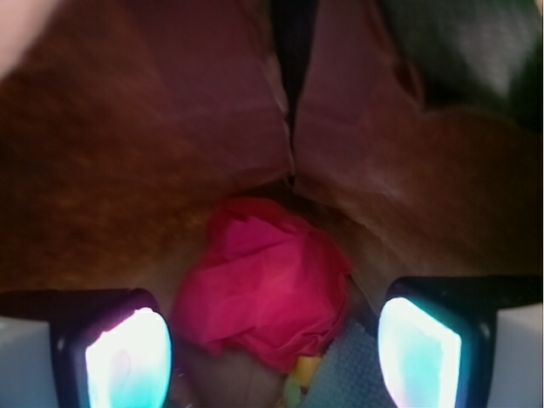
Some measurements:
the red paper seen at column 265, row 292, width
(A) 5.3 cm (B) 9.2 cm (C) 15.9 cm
(A)
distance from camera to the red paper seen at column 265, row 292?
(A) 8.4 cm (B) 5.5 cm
(A)
